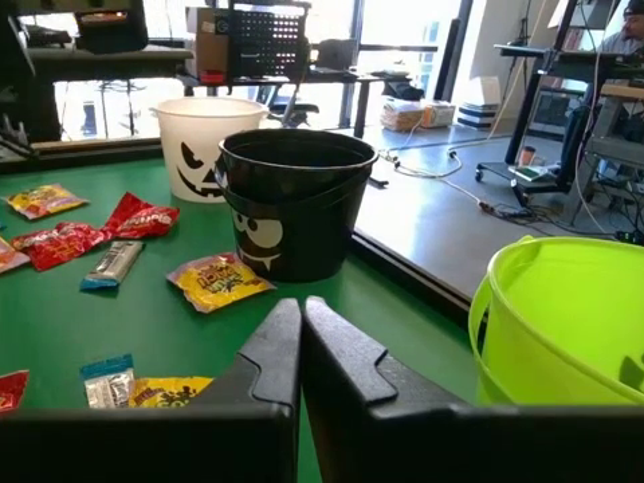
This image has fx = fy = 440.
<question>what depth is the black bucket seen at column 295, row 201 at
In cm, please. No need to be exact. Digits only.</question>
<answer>36</answer>
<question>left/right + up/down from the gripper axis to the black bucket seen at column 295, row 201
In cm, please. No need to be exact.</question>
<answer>right by 2, then down by 4</answer>
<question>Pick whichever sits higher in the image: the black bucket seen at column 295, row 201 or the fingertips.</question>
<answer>the black bucket seen at column 295, row 201</answer>
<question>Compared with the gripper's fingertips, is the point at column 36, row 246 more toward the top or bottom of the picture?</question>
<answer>top</answer>
